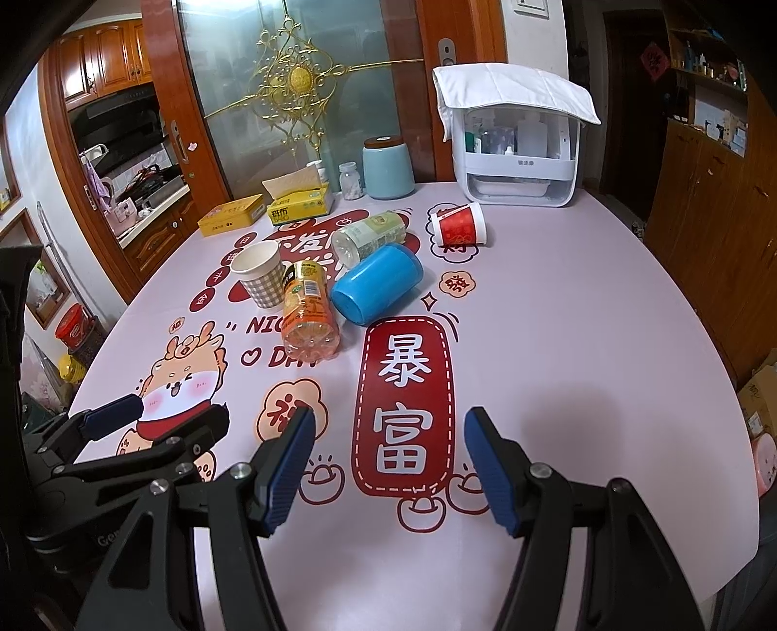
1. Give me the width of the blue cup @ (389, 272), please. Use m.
Looks like 0.062 m.
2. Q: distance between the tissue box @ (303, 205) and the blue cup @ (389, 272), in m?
Roughly 0.360 m.
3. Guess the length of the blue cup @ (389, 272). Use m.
I'd put the blue cup @ (389, 272) at 0.113 m.
